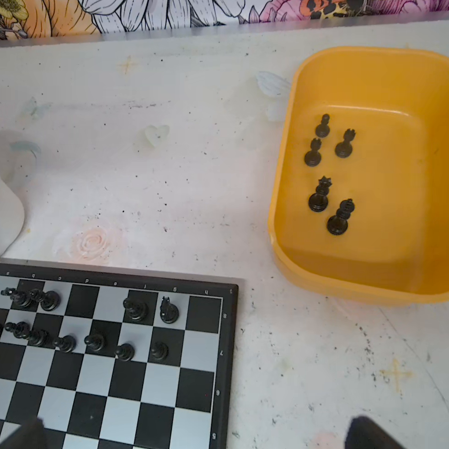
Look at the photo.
- Suppose a camera move to centre the yellow tub at (408,255) is too large. Which side of centre will the yellow tub at (408,255) end up on, left or right?
- left
- If the black-and-silver checked chessboard at (133,419) were pushed directly toward the centre of the photo, which way would it move in the image, left or right?
- right
